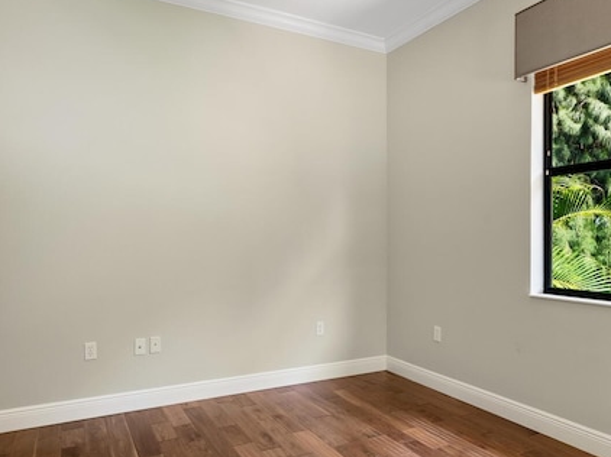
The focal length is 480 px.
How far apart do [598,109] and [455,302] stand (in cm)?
152

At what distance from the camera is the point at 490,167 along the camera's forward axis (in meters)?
3.08

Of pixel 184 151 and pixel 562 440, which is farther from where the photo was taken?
pixel 184 151

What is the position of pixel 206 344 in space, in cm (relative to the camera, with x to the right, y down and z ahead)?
(-69, 82, 344)

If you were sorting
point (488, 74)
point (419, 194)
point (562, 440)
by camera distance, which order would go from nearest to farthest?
point (562, 440), point (488, 74), point (419, 194)

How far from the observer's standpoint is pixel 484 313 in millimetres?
3119

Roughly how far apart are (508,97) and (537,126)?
28 centimetres

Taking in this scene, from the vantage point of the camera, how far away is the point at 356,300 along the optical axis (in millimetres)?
4015

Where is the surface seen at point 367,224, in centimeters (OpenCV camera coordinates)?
(53, -3, 406)

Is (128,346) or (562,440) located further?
(128,346)

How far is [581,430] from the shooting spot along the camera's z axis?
8.21ft

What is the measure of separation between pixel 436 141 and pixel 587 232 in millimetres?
1288

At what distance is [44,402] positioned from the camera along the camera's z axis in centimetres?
301

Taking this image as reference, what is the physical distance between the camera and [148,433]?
2.87 metres

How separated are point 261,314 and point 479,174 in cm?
185

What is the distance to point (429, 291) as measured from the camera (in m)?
3.63

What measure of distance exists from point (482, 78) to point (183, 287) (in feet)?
8.05

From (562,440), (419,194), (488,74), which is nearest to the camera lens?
(562,440)

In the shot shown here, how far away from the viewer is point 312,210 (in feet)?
12.6

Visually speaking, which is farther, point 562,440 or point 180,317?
point 180,317

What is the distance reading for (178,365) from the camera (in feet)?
11.0

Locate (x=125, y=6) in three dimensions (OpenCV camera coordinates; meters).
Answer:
(-1.17, -1.45, 3.24)

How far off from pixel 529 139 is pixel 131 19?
2645mm
